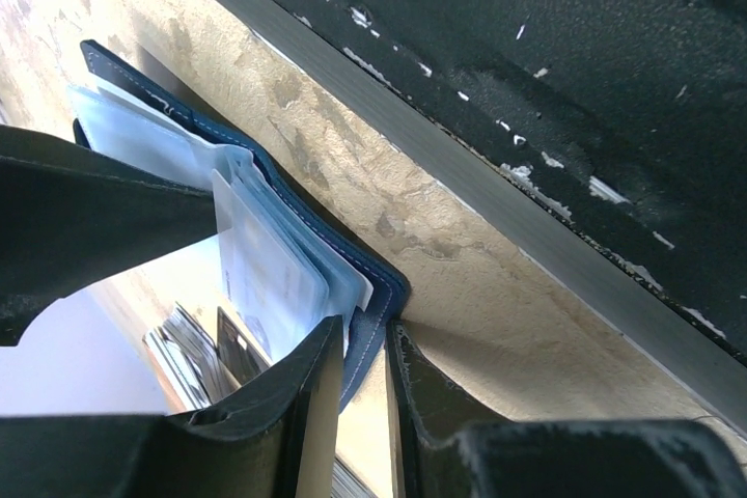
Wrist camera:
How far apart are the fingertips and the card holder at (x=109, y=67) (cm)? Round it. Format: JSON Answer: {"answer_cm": 15}
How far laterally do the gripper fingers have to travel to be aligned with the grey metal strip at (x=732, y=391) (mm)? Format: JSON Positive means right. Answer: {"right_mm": 73}
